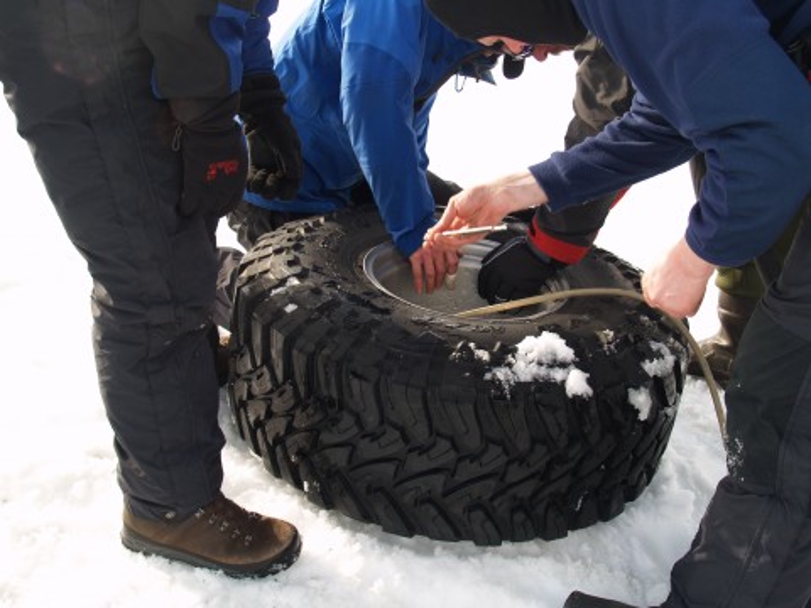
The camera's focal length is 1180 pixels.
In the real world, the longest dimension of the hiking boot located at (x=217, y=539) is about 31 centimeters.
From one end to the other, the large off-road tire located at (x=445, y=389) is roughly 78 centimeters.
Measured across, the hiking boot located at (x=217, y=539) comes to 13 centimeters.
Of the two, the large off-road tire located at (x=445, y=389) and the black glove located at (x=269, y=139), the one nearest the camera is the large off-road tire.
